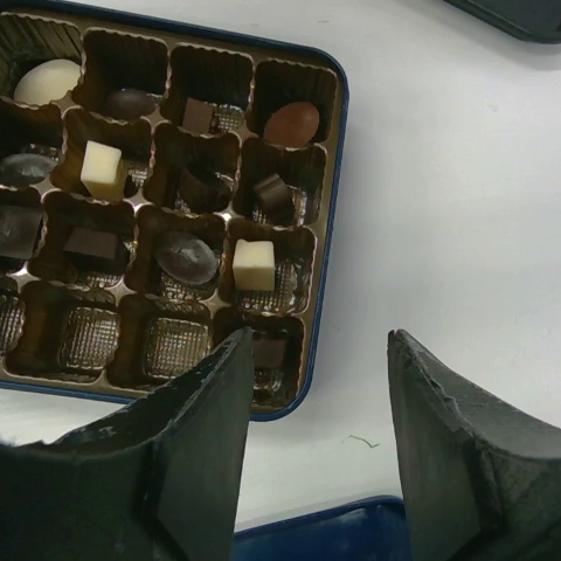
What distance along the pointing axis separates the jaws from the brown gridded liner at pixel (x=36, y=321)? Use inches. 2.2 in
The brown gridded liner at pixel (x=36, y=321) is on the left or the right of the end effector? left
